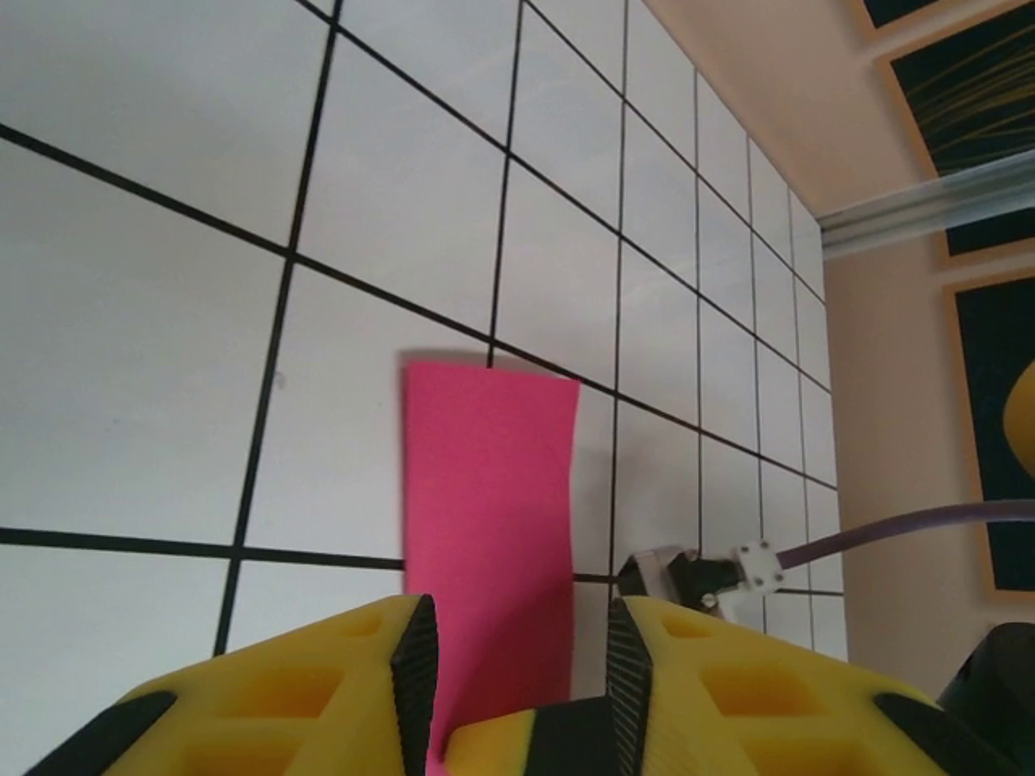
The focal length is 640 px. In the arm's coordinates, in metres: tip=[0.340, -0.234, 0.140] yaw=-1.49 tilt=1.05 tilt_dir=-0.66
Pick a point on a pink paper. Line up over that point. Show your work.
Pink paper: at (490, 432)
Where the gripper would land: (166, 585)
Gap right in the image ≈ 0.126 m
Gap up in the image ≈ 0.058 m
Image right, in the arm's axes = (cos(yaw), sin(yaw)) = (cos(-1.49), sin(-1.49)) = (0.081, -0.997)
Image up, in the arm's axes = (-sin(yaw), cos(yaw)) = (0.997, 0.081)
Move = gap right × image right + gap up × image up = 0.126 × (0.081, -0.997) + 0.058 × (0.997, 0.081) = (0.068, -0.121) m
New position = tip + move = (0.340, -0.234) + (0.068, -0.121) = (0.408, -0.355) m
Distance to move = √(0.068² + (-0.121)²) = 0.139 m
Lined up before moving (within 0.02 m)? 0.139 ≥ 0.02, so no
